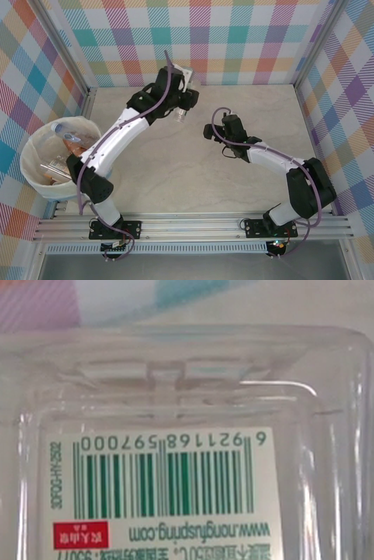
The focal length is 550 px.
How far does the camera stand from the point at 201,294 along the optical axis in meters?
0.61

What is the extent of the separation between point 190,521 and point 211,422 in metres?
0.01

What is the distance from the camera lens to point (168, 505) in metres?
0.08

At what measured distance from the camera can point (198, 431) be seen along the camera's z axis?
0.08 metres

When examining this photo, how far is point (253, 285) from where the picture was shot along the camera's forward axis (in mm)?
618

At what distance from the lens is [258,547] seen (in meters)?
0.08

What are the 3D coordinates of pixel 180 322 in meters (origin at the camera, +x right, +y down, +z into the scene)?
(-0.007, -0.101, 0.581)

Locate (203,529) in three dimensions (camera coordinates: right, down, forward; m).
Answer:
(0.002, 0.015, 0.077)

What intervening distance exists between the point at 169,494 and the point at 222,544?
0.01m

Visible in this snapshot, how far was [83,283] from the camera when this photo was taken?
530mm

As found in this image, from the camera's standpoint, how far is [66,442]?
3.12 inches

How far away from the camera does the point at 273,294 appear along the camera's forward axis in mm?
611

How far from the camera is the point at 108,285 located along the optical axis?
0.55 m

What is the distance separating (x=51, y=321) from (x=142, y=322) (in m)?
0.10

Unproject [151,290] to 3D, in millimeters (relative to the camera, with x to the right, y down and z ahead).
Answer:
(-38, -135, 582)
